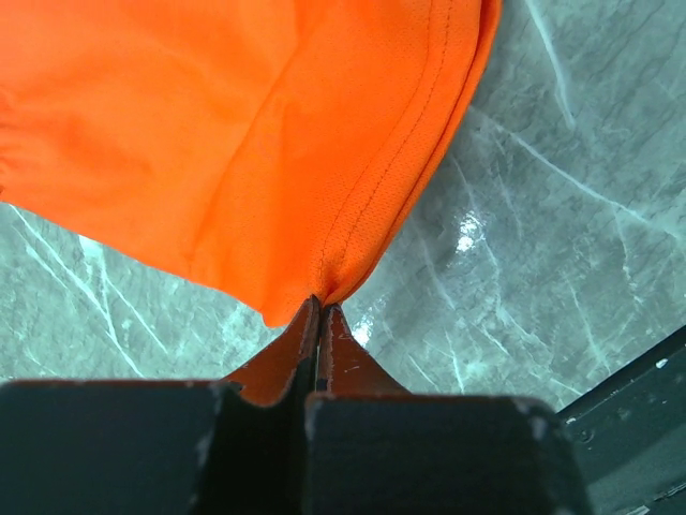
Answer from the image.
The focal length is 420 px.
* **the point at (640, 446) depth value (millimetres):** 215
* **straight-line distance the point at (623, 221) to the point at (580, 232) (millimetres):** 18
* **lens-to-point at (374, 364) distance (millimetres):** 90
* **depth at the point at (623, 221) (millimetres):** 184
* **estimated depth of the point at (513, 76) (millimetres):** 174
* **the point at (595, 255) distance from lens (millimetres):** 191
